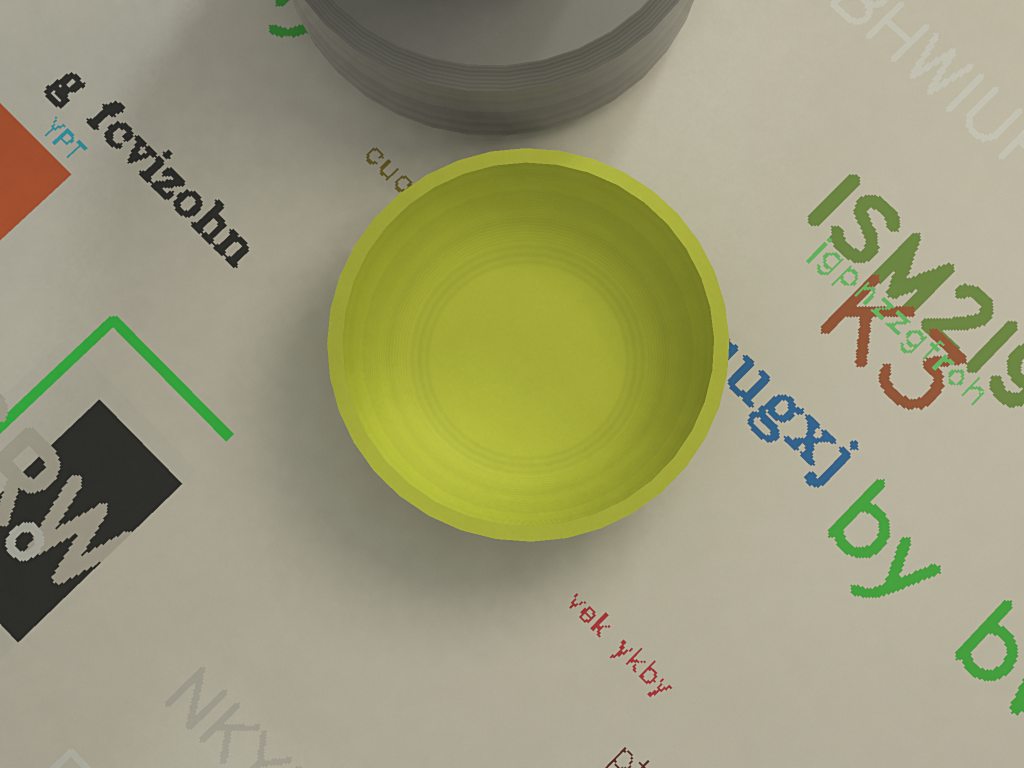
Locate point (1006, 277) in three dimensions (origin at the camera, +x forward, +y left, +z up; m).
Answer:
(0.396, -0.104, 0.022)

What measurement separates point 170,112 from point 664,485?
13.4 cm

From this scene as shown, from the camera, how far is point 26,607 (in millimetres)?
382

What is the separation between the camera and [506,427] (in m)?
0.385

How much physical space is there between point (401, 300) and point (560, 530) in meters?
0.060

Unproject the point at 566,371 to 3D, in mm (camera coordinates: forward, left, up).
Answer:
(388, -11, 3)

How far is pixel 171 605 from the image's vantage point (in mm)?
382

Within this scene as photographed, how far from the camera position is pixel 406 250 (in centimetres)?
38.3

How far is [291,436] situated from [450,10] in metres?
0.093

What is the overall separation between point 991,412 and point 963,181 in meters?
0.050

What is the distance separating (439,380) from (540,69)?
0.220 feet

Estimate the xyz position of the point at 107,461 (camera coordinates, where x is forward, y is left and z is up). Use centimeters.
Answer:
(38.8, 8.4, -1.6)

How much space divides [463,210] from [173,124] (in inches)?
2.67

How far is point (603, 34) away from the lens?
1.209ft

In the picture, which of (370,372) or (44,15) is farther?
(44,15)

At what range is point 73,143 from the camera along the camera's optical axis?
1.316 ft

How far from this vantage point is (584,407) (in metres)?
0.386

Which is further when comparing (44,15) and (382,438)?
(44,15)

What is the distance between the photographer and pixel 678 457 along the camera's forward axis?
1.200 ft

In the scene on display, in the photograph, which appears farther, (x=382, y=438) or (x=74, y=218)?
(x=74, y=218)

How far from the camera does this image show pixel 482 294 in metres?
0.391
